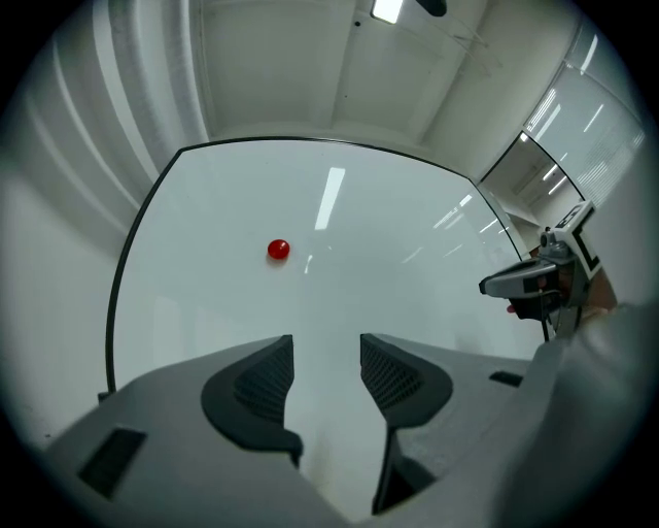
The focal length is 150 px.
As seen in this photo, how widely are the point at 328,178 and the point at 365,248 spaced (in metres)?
0.177

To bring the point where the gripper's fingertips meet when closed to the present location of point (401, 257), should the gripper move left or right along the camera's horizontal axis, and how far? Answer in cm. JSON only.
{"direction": "right", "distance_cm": 11.6}

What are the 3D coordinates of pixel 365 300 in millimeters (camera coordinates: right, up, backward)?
(49, -55, -209)

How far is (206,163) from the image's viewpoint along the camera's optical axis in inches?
10.88

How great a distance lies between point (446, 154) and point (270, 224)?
295.3 centimetres

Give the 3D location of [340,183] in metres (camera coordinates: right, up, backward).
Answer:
(0.024, 0.166, -0.312)

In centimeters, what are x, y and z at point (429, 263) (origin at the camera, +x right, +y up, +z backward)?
(18.9, -0.5, -26.4)

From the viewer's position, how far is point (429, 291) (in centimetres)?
23.8

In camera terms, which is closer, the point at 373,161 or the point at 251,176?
the point at 251,176

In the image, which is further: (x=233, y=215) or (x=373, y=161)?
(x=373, y=161)

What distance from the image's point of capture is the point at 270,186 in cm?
27.0

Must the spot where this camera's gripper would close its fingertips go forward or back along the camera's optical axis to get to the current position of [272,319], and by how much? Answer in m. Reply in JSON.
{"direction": "forward", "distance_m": 0.066}

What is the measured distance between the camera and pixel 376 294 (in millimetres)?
216

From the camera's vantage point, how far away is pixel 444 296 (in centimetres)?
24.0

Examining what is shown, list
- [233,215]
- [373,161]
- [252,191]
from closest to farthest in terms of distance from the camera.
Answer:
[233,215] → [252,191] → [373,161]

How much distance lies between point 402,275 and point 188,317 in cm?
31.2

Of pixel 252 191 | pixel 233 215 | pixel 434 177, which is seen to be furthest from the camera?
pixel 434 177

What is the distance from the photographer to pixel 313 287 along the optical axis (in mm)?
203

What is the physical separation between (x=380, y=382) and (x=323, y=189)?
12.09 inches

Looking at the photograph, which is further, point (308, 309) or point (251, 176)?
point (251, 176)

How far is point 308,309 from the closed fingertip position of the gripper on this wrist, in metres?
0.087

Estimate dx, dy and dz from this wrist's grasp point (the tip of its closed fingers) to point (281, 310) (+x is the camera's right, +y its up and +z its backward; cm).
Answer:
(-6.7, -0.8, -7.2)

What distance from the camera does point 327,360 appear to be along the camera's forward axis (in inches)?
6.58

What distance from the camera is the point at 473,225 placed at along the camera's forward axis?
37.9 cm

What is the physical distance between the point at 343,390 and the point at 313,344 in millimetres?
67

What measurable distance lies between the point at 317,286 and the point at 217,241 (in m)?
0.163

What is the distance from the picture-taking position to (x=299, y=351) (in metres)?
0.166
